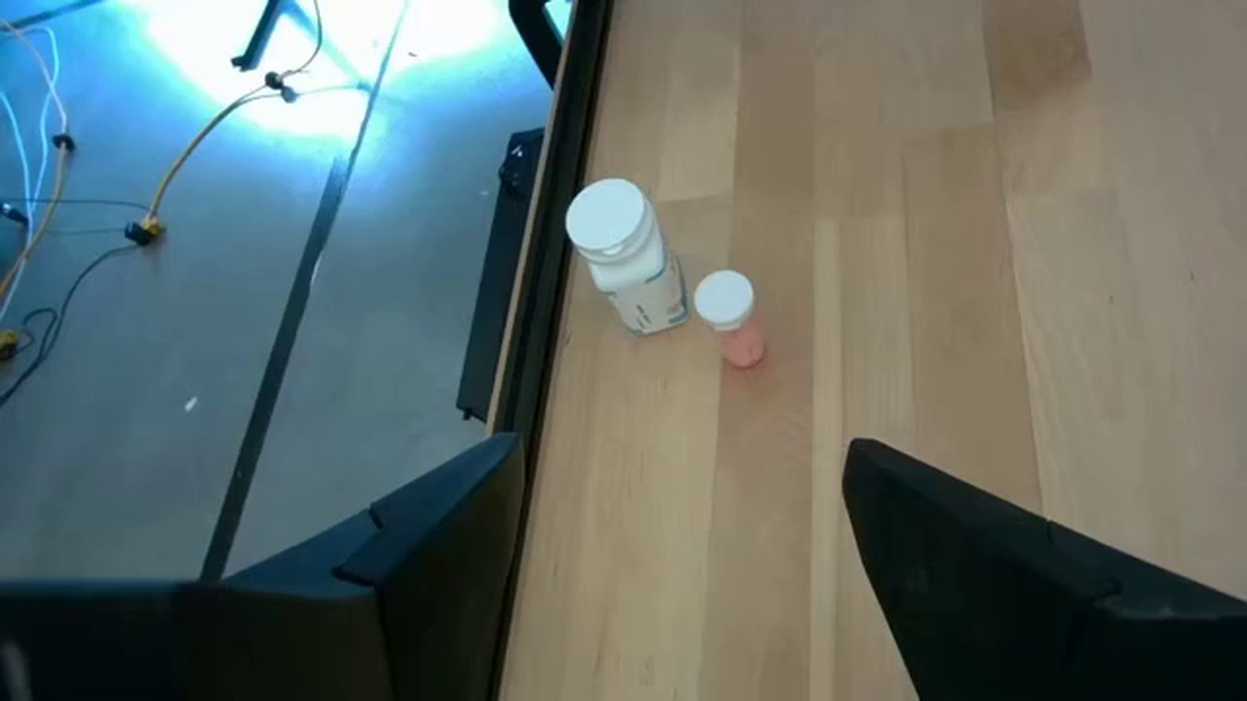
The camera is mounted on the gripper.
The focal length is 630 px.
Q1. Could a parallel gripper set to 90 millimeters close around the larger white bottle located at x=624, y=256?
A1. Yes

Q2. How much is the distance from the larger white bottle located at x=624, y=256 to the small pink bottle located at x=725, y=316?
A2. 55 millimeters

